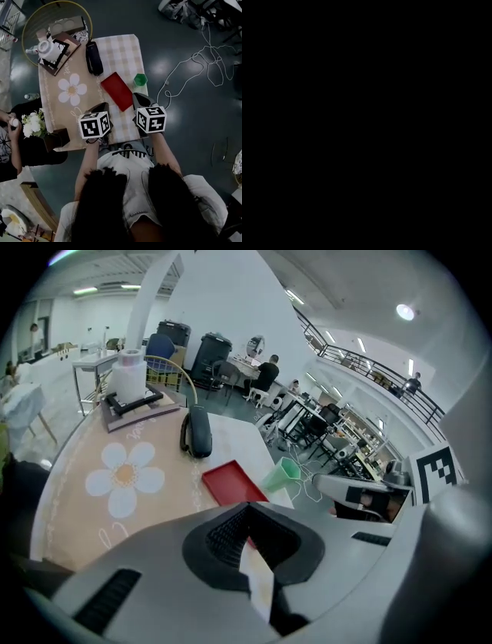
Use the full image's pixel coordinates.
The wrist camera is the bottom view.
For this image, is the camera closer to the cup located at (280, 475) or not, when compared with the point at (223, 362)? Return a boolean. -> True
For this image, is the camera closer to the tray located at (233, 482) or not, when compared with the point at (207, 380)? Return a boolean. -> True
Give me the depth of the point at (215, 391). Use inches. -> Around 89.6 inches.
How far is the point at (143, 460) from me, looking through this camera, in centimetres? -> Close to 20.4 centimetres.
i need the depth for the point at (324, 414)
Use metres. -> Estimated at 2.232 metres.
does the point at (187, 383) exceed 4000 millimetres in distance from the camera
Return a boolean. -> False
